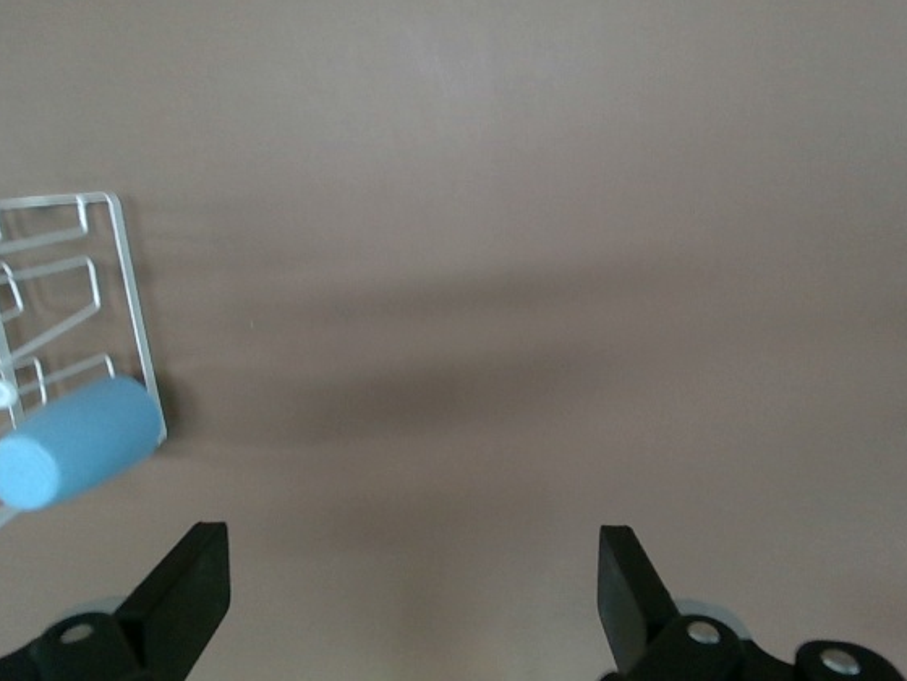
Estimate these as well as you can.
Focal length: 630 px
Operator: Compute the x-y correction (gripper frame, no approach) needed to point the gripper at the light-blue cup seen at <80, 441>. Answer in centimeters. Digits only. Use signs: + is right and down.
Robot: [-25.9, 6.4]
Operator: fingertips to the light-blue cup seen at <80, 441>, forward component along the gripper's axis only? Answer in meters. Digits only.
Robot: 0.275
